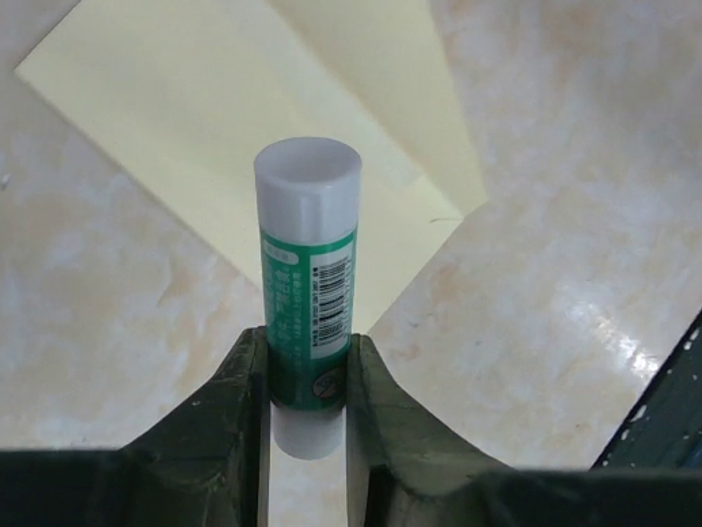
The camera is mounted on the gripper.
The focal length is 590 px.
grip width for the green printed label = 18 mm
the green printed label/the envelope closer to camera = the green printed label
